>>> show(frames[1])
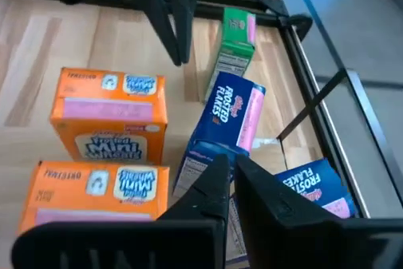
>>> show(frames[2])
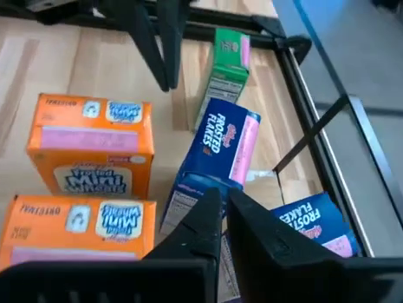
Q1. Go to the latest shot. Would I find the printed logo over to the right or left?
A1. left

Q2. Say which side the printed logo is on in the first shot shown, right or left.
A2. left

